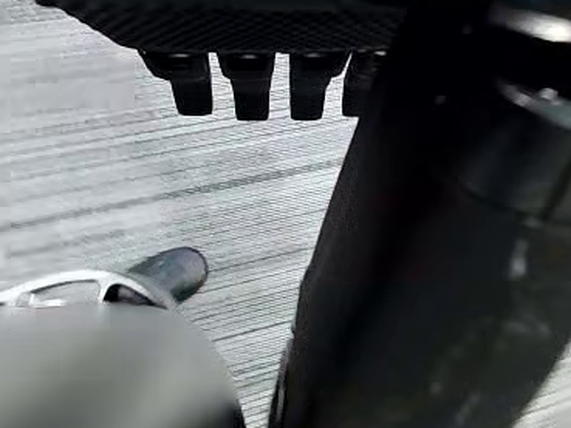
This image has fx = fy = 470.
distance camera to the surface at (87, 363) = 0.132 meters.
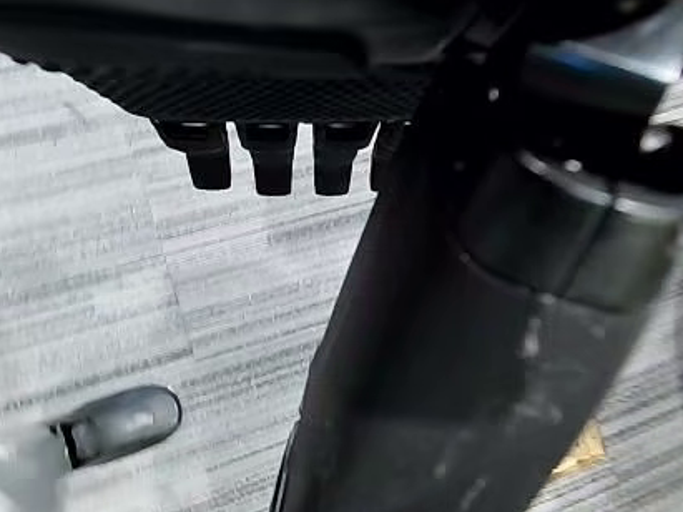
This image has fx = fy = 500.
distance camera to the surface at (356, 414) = 0.065 meters.
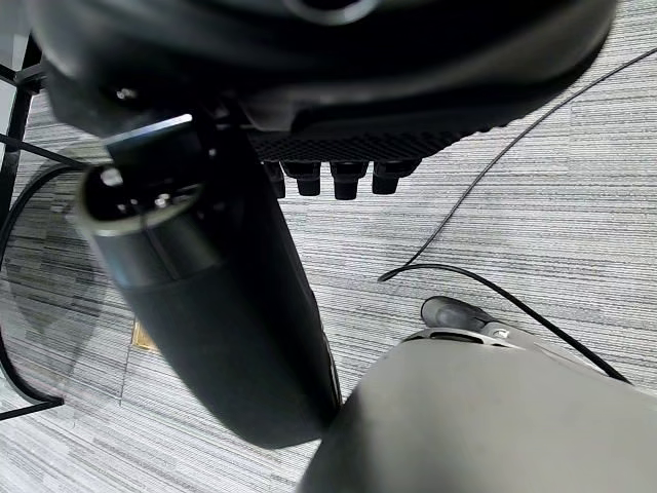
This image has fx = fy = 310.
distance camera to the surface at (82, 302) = 0.982 meters.
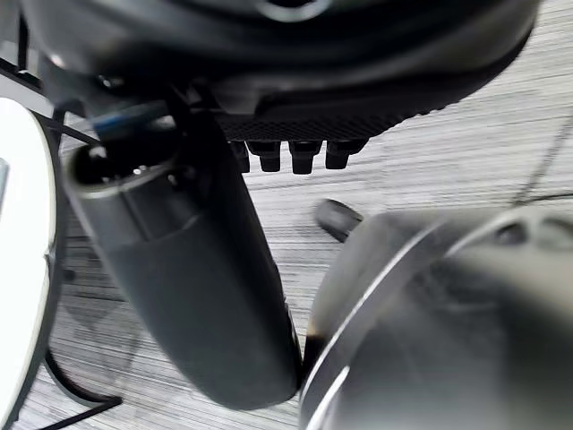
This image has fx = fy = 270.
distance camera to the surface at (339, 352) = 0.085 meters.
